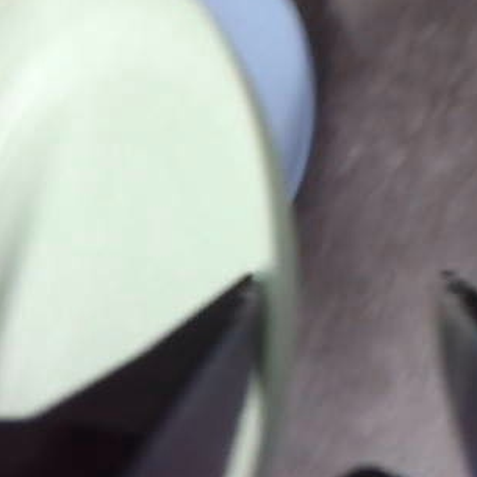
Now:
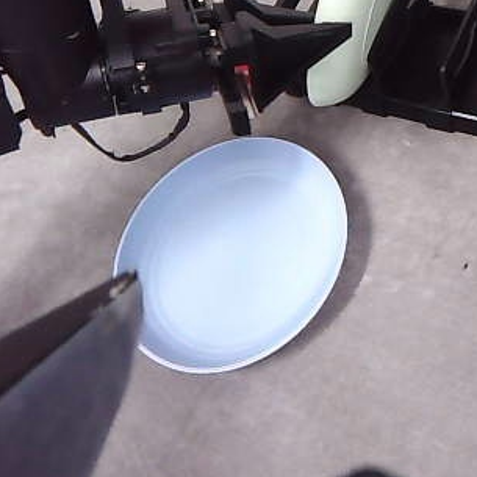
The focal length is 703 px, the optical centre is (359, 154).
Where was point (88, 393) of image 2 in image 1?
on the gripper
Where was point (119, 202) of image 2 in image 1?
hidden
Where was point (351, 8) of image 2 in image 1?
out of view
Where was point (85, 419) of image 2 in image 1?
on the gripper
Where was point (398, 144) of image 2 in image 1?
out of view
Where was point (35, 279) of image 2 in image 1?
out of view
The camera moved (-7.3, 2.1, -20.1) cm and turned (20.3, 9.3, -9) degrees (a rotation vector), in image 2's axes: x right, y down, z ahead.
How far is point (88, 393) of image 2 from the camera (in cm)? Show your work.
Match in image 1: it moves with the camera, so can't triangulate
Estimated depth ≈ 10.2 cm
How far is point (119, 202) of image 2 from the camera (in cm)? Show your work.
Match in image 1: hidden, so can't triangulate
Estimated depth ≈ 64.2 cm
